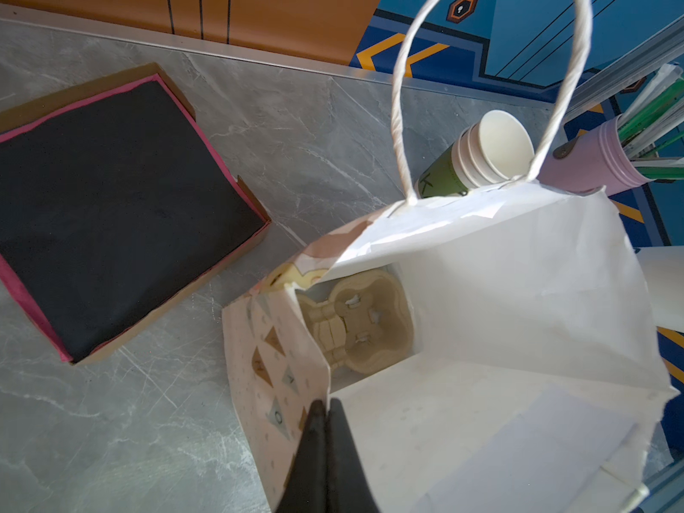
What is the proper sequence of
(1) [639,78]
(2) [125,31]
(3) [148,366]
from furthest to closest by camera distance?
1. (1) [639,78]
2. (2) [125,31]
3. (3) [148,366]

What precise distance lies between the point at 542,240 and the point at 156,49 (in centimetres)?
47.0

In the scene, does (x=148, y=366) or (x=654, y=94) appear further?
(x=654, y=94)

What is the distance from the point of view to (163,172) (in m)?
0.288

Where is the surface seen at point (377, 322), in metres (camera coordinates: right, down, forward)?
(0.044, 0.078, 0.371)

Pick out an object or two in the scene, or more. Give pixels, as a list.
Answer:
- bag (504,289)

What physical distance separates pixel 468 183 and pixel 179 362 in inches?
15.50

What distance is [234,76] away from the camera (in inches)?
15.29

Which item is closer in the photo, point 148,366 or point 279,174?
point 148,366

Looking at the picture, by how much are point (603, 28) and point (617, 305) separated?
636 mm

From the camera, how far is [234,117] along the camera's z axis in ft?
1.233

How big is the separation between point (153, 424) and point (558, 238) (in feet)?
1.239

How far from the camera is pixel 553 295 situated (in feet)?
0.695

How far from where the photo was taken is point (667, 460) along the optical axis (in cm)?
57.8

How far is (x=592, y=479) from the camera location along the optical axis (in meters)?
0.143

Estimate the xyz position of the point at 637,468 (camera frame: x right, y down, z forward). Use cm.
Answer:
(13.6, 9.1, 14.1)

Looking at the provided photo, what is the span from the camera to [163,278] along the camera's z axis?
27.0 centimetres

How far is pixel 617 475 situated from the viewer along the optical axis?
0.142 m
